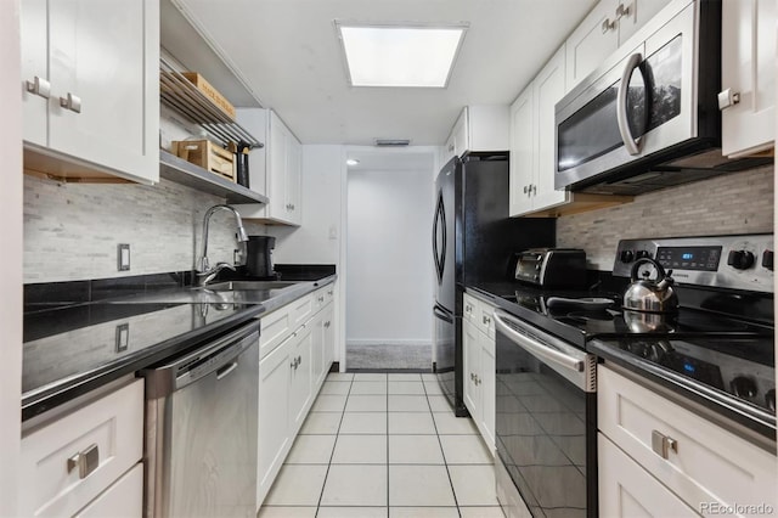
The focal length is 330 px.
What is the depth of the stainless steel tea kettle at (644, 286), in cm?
108.9
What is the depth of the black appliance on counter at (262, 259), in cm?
244.9
